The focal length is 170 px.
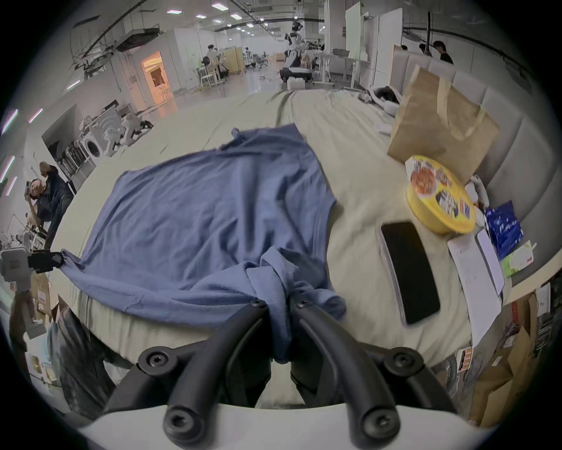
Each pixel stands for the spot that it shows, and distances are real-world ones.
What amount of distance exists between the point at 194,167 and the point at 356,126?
48.9 cm

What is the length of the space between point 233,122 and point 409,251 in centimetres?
61.3

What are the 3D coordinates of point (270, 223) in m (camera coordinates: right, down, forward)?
(-0.016, -0.002, 0.256)

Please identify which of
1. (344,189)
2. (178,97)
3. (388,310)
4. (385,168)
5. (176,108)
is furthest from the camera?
(178,97)

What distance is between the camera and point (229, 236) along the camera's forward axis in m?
0.252

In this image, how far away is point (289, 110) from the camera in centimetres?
51.7

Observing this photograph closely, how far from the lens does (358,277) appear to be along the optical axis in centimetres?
20.7

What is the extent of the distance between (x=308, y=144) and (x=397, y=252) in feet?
1.010

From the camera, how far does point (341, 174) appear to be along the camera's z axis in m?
0.315

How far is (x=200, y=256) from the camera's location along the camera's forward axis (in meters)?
0.235

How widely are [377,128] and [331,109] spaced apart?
0.664ft

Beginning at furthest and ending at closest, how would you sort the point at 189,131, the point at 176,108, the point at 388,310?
the point at 176,108
the point at 189,131
the point at 388,310

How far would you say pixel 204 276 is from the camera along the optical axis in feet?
0.713

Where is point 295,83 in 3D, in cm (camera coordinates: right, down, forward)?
(28.1, -269.7, 242.4)

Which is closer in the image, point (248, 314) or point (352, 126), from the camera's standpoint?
point (248, 314)

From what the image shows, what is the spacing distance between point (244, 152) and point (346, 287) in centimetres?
34.2

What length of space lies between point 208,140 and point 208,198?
0.262 metres

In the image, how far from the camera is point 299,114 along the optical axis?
0.493 meters

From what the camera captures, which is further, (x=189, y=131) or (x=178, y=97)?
(x=178, y=97)

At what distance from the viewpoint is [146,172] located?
37.7 cm

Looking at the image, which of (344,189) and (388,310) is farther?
(344,189)

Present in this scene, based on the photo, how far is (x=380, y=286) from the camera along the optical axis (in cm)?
19.6

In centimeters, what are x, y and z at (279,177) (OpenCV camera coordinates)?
(-0.3, -9.3, 31.4)
